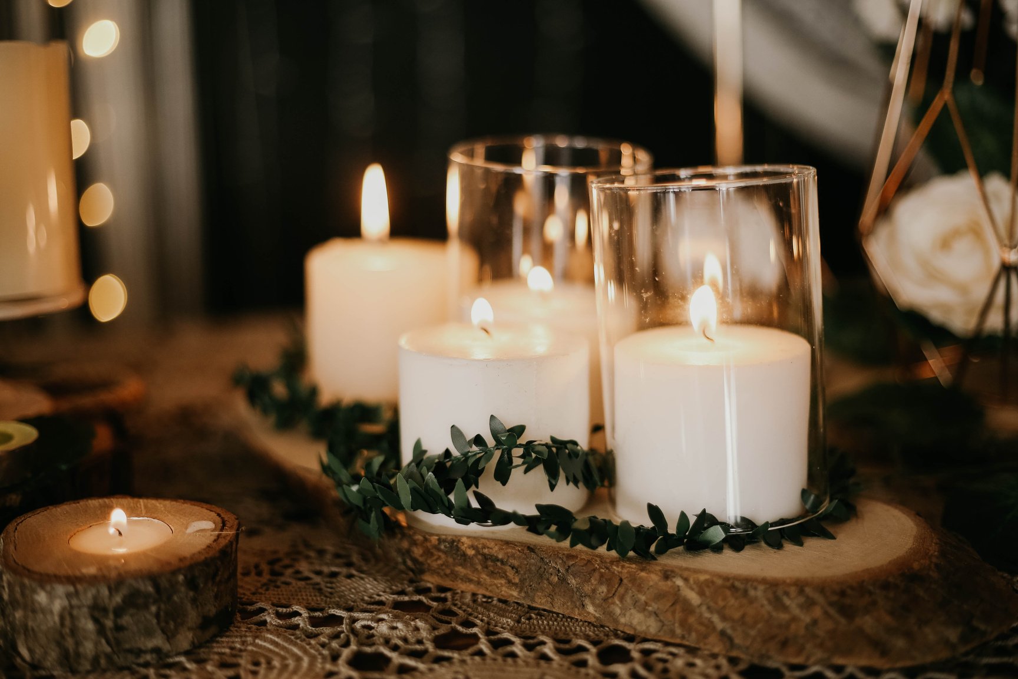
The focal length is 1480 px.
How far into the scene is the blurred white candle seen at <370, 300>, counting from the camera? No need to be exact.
about 68 cm
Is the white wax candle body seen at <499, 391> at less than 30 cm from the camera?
no
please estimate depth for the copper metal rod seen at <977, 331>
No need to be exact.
about 60 cm
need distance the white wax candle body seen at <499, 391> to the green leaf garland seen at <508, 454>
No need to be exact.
about 2 cm
